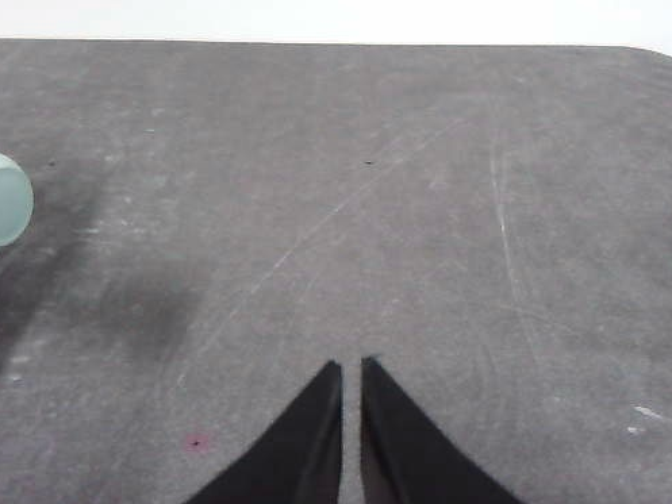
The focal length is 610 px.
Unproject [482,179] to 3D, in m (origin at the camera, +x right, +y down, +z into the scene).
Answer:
(0.106, -0.053, 0.437)

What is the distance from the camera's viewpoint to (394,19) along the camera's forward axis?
673 mm

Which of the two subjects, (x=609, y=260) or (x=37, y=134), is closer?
(x=609, y=260)

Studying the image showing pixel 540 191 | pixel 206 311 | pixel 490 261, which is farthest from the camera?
pixel 540 191

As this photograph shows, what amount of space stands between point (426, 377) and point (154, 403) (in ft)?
0.395

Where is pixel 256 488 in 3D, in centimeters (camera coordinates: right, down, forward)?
(-1.0, 3.0, 7.8)

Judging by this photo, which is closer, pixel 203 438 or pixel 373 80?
pixel 203 438

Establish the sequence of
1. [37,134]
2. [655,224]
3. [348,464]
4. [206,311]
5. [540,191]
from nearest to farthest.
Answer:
[348,464] < [206,311] < [655,224] < [540,191] < [37,134]

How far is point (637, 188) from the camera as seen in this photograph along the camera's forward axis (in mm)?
434

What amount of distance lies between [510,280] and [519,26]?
45.1 cm

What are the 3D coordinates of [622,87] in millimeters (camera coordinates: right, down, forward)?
(288, -166, 606)

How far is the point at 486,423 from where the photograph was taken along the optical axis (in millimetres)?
262

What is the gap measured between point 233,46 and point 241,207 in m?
0.336

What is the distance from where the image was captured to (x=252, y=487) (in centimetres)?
7.8

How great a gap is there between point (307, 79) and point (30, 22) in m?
0.314

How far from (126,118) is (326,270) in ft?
0.837

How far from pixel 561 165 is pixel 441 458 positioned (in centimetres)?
41.6

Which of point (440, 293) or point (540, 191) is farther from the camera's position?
point (540, 191)

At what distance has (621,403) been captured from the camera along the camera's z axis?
0.896ft

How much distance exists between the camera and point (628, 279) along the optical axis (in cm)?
34.6

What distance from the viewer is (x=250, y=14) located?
2.172 feet

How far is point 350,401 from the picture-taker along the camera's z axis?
10.61 inches

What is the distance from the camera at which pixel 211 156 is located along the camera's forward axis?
0.449 m
